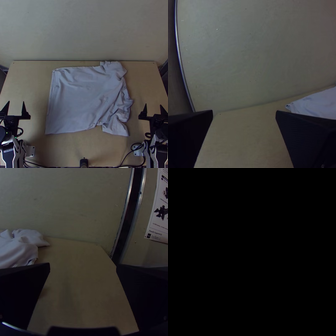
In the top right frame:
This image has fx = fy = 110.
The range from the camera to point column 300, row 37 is 53 centimetres.
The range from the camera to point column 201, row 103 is 59 centimetres.
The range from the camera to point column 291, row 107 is 41 centimetres.
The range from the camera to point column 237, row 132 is 34 centimetres.
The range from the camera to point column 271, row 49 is 54 centimetres.
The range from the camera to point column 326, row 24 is 50 centimetres.
